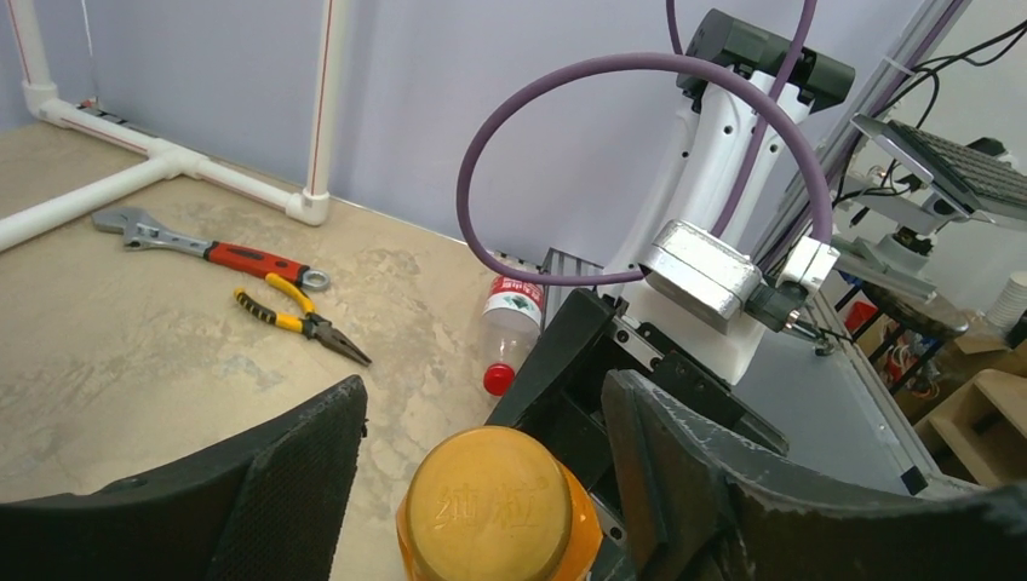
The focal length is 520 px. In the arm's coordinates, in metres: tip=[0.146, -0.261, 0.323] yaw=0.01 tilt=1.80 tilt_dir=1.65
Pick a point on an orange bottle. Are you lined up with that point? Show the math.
Orange bottle: pixel (497, 523)
Going straight down, the gripper lands: below the picture
Gap right in the picture ~ 0.003 m
Gap up in the picture ~ -0.043 m (as if seen from straight overhead; perspective puts the point's pixel above the landing spot)
Picture right, in the arm's axes = (cos(yaw), sin(yaw)) = (cos(0.01), sin(0.01)) = (1.000, 0.010)
Picture up, in the arm's axes = (-sin(yaw), cos(yaw)) = (-0.010, 1.000)
Move = gap right * picture right + gap up * picture up = 0.003 * (1.000, 0.010) + (-0.043) * (-0.010, 1.000) = (0.003, -0.043) m
Target = tip + move = (0.146, -0.261) + (0.003, -0.043) = (0.149, -0.304) m
Length of the move = sqrt(0.003**2 + (-0.043)**2) = 0.043 m
Lined up (within 0.02 m)? 0.043 >= 0.02, so no
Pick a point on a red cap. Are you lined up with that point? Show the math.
Red cap: pixel (497, 374)
Going straight down, the gripper lands: below the picture
Gap right in the picture ~ 0.063 m
Gap up in the picture ~ 0.286 m
Picture right, in the arm's axes = (cos(yaw), sin(yaw)) = (cos(0.01), sin(0.01)) = (1.000, 0.010)
Picture up, in the arm's axes = (-sin(yaw), cos(yaw)) = (-0.010, 1.000)
Move = gap right * picture right + gap up * picture up = 0.063 * (1.000, 0.010) + 0.286 * (-0.010, 1.000) = (0.060, 0.287) m
Target = tip + move = (0.146, -0.261) + (0.060, 0.287) = (0.206, 0.026) m
Length of the move = sqrt(0.060**2 + 0.287**2) = 0.293 m
Lined up (within 0.02 m)? 0.293 >= 0.02, so no
